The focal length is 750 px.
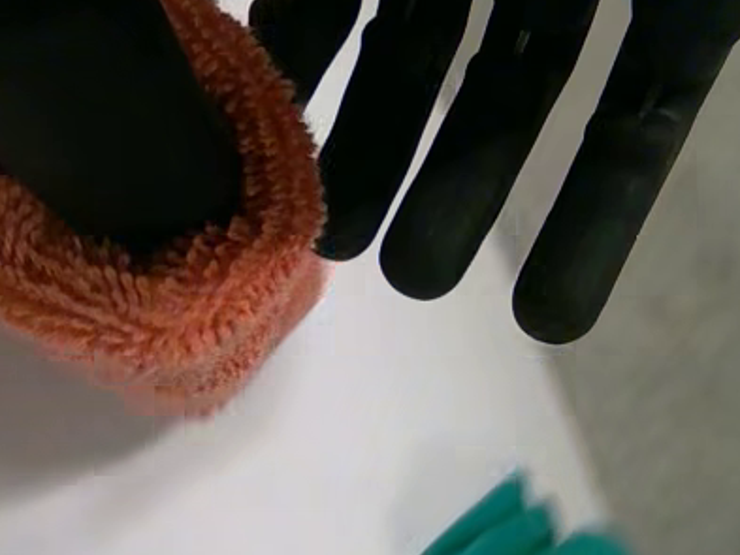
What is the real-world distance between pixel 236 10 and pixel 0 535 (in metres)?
0.28

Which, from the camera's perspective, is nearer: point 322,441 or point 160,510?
point 160,510

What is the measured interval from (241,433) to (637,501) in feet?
1.70

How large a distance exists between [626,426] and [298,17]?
0.60 meters

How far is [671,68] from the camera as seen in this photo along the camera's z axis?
12.1 centimetres

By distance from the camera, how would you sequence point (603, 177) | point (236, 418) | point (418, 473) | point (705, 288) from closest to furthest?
point (603, 177) < point (236, 418) < point (418, 473) < point (705, 288)

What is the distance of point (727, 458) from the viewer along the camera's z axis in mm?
630

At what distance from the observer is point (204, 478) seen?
0.23 metres

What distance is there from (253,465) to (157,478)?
4.6 cm

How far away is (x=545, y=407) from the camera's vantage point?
614 millimetres

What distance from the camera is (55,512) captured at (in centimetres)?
17.8

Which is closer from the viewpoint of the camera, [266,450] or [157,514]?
[157,514]

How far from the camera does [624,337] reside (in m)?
0.65

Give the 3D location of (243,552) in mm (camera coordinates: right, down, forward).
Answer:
(-40, 88, 231)

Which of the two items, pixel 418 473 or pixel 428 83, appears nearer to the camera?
pixel 428 83

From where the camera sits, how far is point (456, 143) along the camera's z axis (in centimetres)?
13.5

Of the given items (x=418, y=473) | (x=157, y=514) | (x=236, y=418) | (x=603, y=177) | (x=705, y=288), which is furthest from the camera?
(x=705, y=288)

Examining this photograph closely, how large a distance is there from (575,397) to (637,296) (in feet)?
0.35

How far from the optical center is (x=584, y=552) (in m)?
0.38

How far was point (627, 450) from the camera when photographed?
2.166 feet

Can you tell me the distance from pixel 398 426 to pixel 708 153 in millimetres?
393

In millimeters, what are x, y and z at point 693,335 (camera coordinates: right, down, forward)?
(268, 49, 627)

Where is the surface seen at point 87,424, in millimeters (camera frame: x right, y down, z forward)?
(-77, 40, 197)
